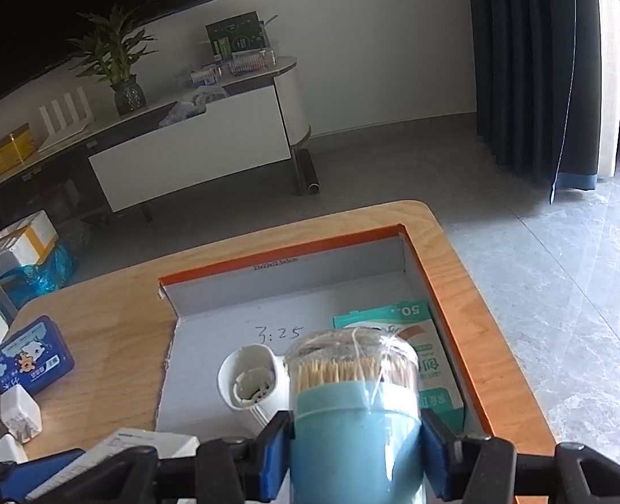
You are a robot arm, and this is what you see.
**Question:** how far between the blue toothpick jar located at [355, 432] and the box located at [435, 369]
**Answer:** about 15.0 centimeters

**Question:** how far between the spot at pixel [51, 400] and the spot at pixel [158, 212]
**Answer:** about 130.1 centimeters

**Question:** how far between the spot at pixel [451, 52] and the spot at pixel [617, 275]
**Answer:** about 105.6 centimeters

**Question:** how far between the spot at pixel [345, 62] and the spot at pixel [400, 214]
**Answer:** about 121.9 centimeters

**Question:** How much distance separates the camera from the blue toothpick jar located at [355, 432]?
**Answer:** about 10.2 centimeters

